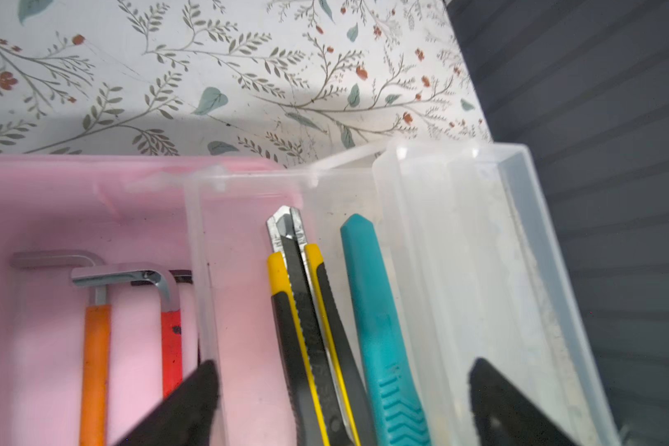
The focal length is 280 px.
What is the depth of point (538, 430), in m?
0.07
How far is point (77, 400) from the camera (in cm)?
15.3
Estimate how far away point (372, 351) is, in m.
0.15
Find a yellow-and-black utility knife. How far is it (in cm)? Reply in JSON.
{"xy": [336, 433], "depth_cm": 12.8}
